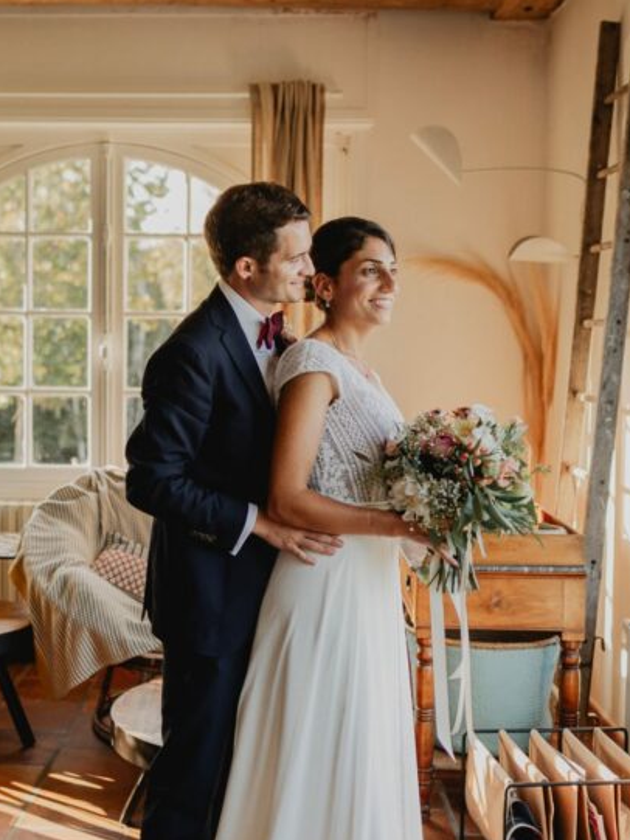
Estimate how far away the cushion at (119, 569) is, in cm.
482.0
